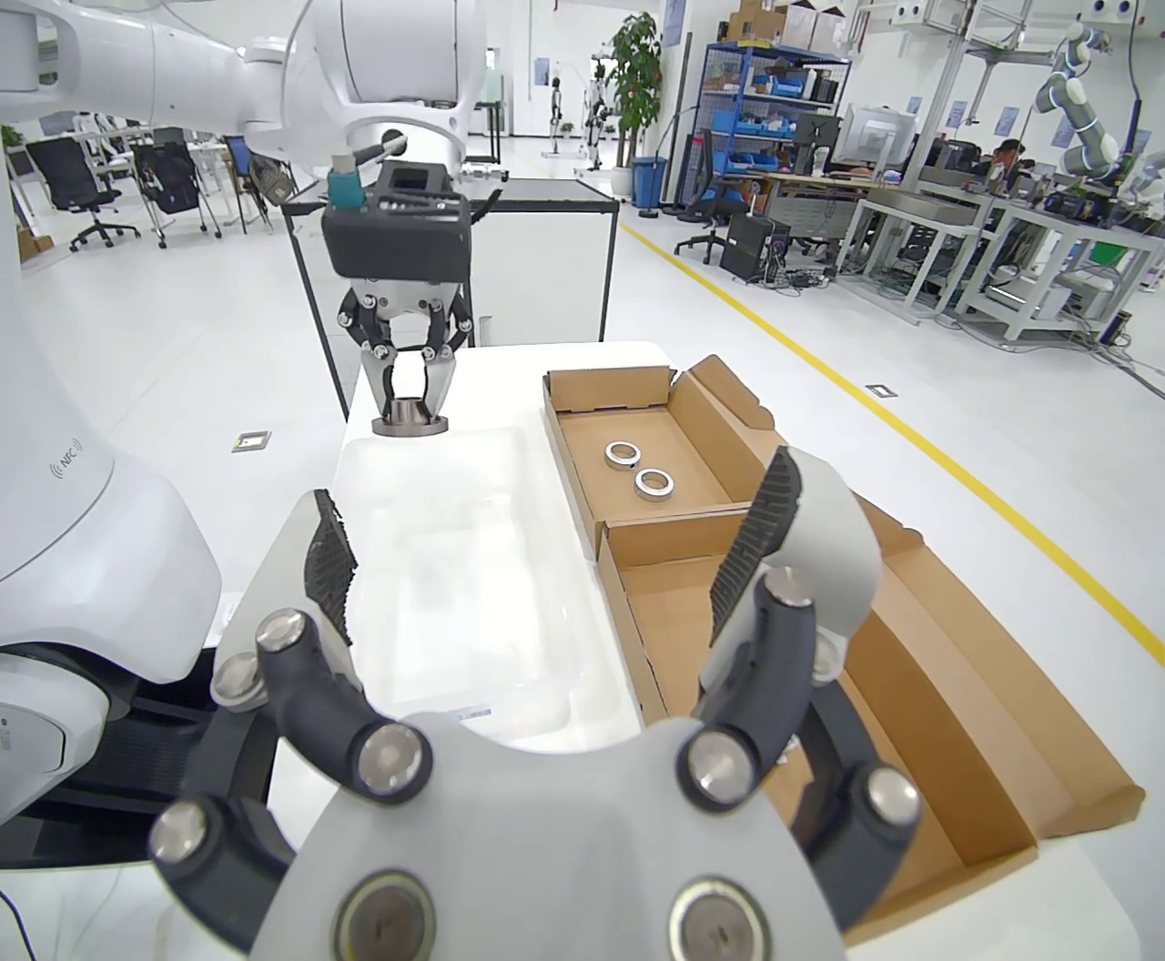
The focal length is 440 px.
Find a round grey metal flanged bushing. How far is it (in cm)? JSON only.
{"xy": [409, 425], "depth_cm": 31.9}
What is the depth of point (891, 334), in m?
2.841
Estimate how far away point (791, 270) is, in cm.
367.5
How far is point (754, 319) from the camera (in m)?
2.930
